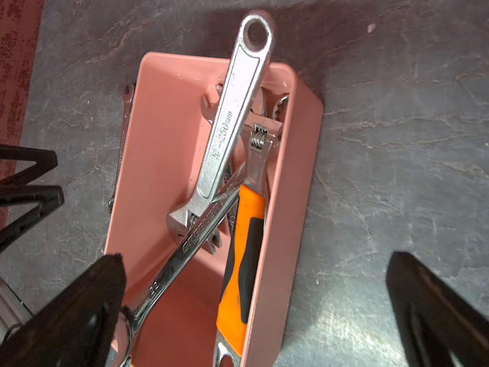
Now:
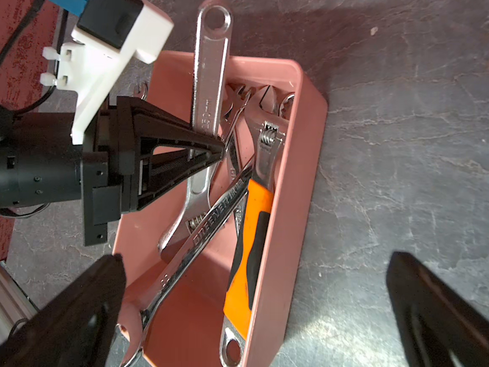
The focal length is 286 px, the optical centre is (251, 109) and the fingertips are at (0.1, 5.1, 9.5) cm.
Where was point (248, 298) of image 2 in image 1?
[241, 311]
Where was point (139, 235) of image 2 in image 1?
[131, 239]
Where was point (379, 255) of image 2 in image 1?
[378, 262]
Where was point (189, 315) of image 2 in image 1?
[180, 326]
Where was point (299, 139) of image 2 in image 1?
[294, 142]
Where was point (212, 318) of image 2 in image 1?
[204, 330]
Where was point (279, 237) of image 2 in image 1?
[276, 242]
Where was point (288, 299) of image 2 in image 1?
[285, 307]
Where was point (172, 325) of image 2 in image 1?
[163, 338]
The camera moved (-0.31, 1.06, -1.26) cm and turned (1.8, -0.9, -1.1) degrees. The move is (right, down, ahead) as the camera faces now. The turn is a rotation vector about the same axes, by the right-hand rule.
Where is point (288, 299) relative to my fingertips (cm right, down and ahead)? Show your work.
Match in image 1: (285, 307)
Lens distortion: small
Without the rotation = (285, 307) rotated by (-1.8, 0.9, 1.1) degrees = (286, 322)
Disparity in y = 322 - 299 = 23 px
Pixels from centre = 322 - 109 = 213 px
Depth = (focal length * move down - pixels from centre * move ahead) / disparity = (286 * 1.06 - 213 * (-1.26)) / 23 = (303.16 - (-268.38)) / 23 = 571.54 / 23 = 24.8 cm
Right of the camera ≈ 3.3 cm
Down from the camera ≈ 15.4 cm
From the fingertips = (right, down, depth) - fingertips = (3.3, 15.4, 24.8) - (0.1, 5.1, 9.5) = (3.2, 10.3, 15.3) cm
Between the fingers? no
